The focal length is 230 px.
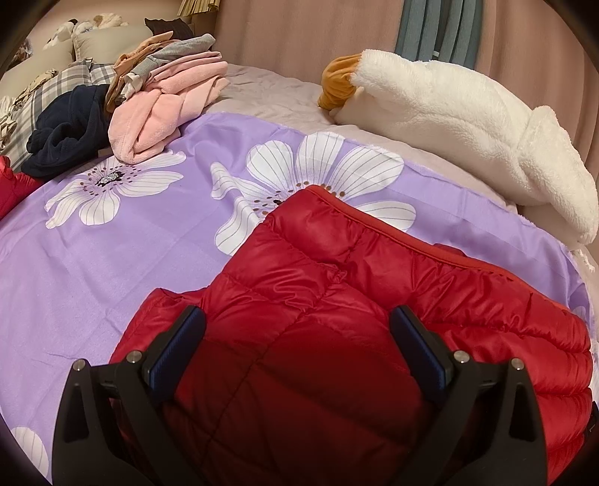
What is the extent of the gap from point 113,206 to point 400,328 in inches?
11.27

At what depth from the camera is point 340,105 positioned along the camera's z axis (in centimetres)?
37.0

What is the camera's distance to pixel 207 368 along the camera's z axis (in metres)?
0.087

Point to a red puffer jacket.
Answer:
(318, 336)

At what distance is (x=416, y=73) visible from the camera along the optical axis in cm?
22.1

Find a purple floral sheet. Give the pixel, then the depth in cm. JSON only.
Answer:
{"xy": [112, 261], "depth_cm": 14.5}

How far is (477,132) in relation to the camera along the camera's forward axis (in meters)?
0.195

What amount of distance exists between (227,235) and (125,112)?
0.310 meters

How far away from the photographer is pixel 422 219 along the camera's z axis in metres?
0.207

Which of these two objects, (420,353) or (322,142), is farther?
(322,142)

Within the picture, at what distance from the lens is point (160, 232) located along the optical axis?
0.581 feet

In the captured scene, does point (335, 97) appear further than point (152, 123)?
Yes

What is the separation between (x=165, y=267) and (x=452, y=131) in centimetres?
34.0

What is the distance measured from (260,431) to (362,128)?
389 mm

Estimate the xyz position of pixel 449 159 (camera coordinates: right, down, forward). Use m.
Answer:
(0.198, -0.114, 0.247)

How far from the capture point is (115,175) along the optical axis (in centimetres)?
24.5

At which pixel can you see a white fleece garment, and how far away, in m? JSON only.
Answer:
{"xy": [467, 123], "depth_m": 0.200}

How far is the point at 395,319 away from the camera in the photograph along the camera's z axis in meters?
0.103

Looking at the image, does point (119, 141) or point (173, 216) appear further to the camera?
point (119, 141)

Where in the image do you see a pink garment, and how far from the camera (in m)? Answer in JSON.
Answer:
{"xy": [164, 111], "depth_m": 0.278}

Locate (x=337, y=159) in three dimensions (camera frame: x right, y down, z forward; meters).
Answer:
(0.041, -0.094, 0.237)
